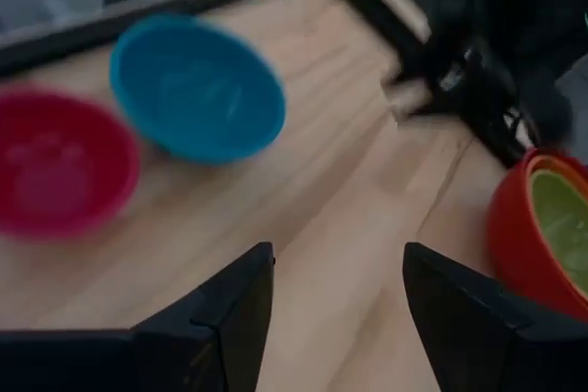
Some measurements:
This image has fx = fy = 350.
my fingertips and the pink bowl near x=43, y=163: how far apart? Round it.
Roughly 29 cm.
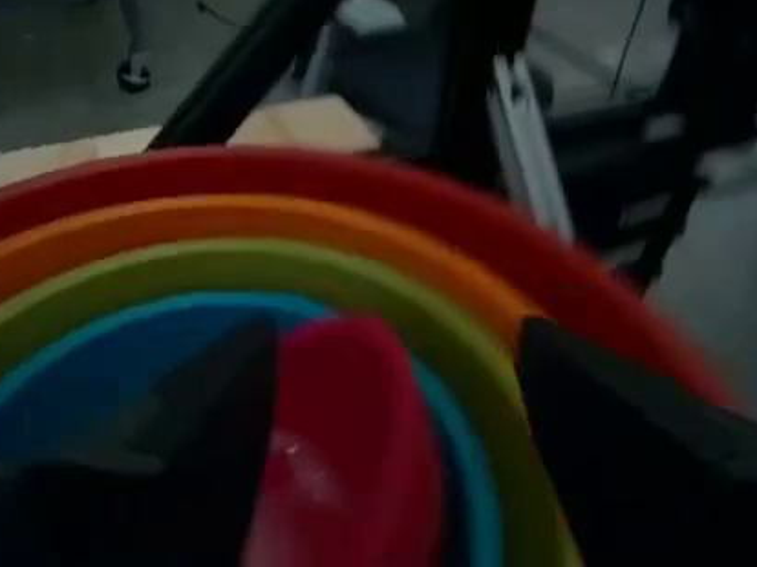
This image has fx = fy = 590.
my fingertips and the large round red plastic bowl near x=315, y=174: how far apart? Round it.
Roughly 15 cm.
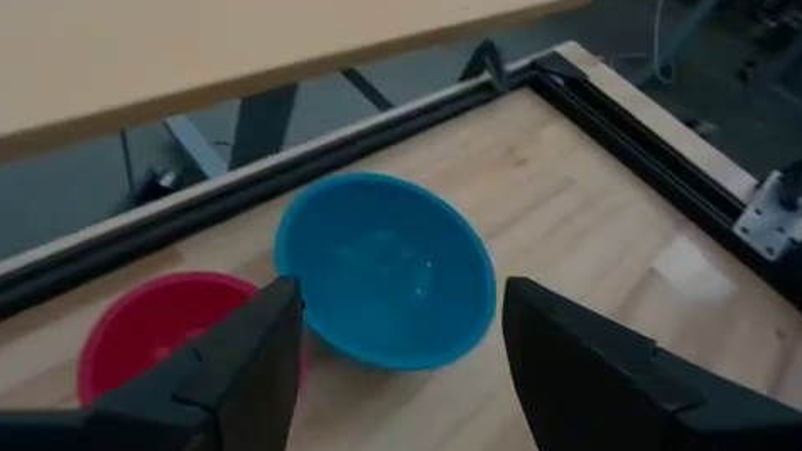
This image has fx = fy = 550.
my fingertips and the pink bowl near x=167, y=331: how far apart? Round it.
Roughly 27 cm.
